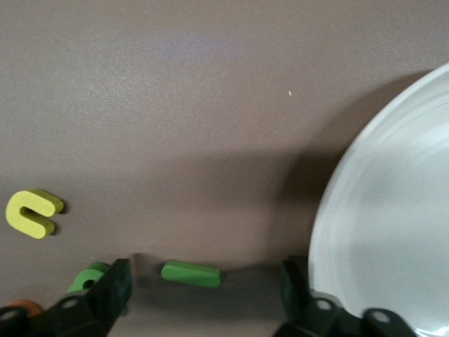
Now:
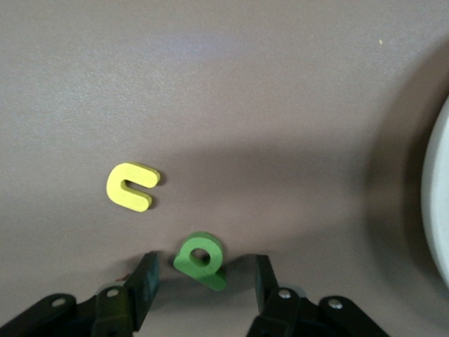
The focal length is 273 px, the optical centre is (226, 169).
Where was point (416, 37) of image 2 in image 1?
[326, 90]
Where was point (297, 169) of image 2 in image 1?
[197, 211]
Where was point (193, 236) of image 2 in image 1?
[88, 267]
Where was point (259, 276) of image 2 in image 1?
on the gripper
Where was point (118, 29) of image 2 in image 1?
[30, 59]
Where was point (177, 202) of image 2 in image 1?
[79, 231]
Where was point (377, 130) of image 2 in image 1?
[282, 180]
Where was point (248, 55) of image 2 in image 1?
[154, 94]
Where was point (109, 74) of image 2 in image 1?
[19, 102]
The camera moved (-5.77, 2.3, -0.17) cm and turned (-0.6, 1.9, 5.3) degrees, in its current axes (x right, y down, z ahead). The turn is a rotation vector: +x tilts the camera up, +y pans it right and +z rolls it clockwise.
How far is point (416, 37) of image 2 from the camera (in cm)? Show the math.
Same point in image 1: (326, 90)
Lens distortion: small
Corrected for the turn = (326, 90) rotated by (0.6, -1.9, -5.3) degrees = (308, 79)
Shift in x = 308 - 416 = -108 px
Pixels from centre = 308 - 226 = 82 px
Depth = (focal length * move right - pixels from centre * move ahead) / shift = (273 * (-5.77) - 82 * (-0.17)) / (-108) = (-1575.21 - (-13.94)) / (-108) = -1561.27 / (-108) = 14.5 cm
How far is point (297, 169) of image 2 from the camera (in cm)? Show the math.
Same point in image 1: (197, 211)
Lens distortion: small
Corrected for the turn = (197, 211) rotated by (0.6, -1.9, -5.3) degrees = (192, 211)
Shift in x = 192 - 297 = -105 px
Pixels from centre = 192 - 226 = -34 px
Depth = (focal length * move right - pixels from centre * move ahead) / shift = (273 * (-5.77) - (-34) * (-0.17)) / (-105) = (-1575.21 - 5.78) / (-105) = -1580.99 / (-105) = 15.1 cm
